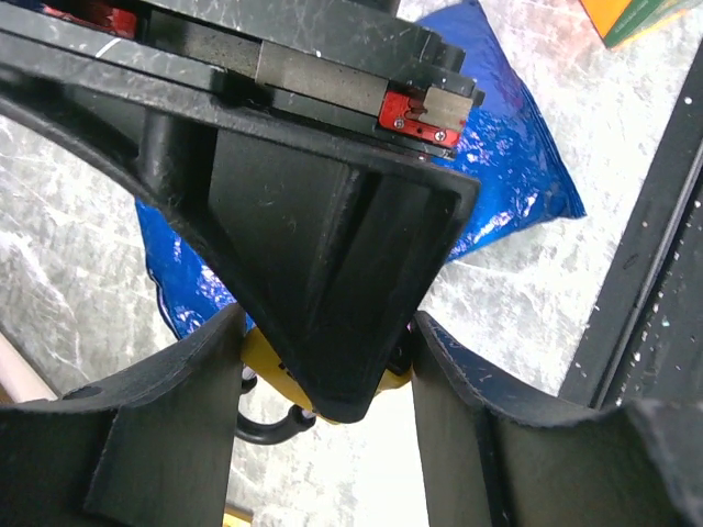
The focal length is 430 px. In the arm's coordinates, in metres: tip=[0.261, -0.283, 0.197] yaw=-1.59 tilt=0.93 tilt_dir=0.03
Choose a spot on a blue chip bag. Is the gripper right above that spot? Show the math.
Blue chip bag: pixel (506, 145)
Spot straight below the gripper: (333, 317)
Gap right in the picture ~ 0.100 m
Gap up in the picture ~ 0.107 m
Picture right, in the arm's axes = (cos(yaw), sin(yaw)) = (cos(-1.59), sin(-1.59)) = (-0.019, -1.000)
Picture up, in the arm's axes = (-sin(yaw), cos(yaw)) = (1.000, -0.019)
Move = gap right * picture right + gap up * picture up = 0.100 * (-0.019, -1.000) + 0.107 * (1.000, -0.019) = (0.105, -0.102) m
New position = tip + move = (0.261, -0.283) + (0.105, -0.102) = (0.366, -0.385) m
Distance to move = sqrt(0.105**2 + (-0.102)**2) = 0.146 m
Lined up (within 0.02 m)? 0.146 >= 0.02, so no
